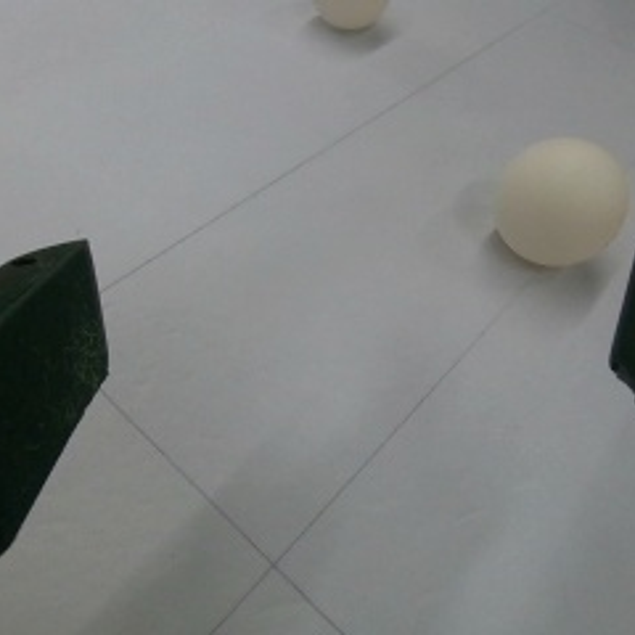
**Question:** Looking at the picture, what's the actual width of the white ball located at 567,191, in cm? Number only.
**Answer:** 3.7

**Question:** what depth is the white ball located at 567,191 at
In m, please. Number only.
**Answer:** 0.168

